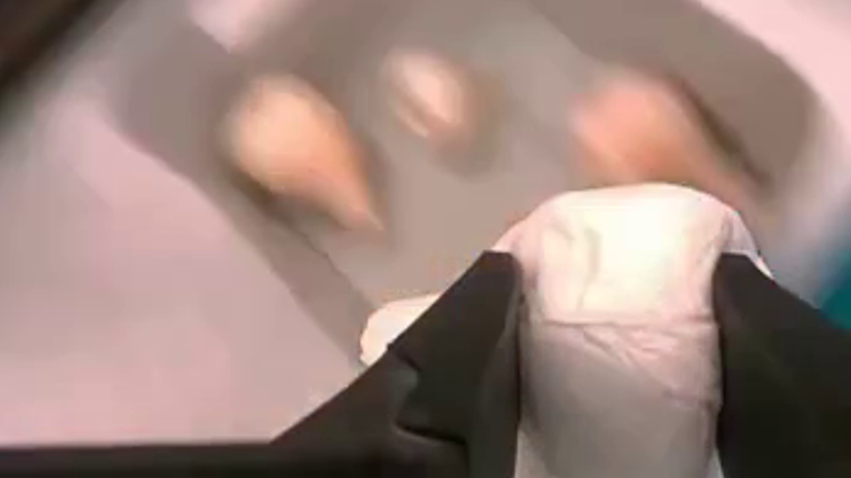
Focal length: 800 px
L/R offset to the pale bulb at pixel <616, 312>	left: 0.2 cm
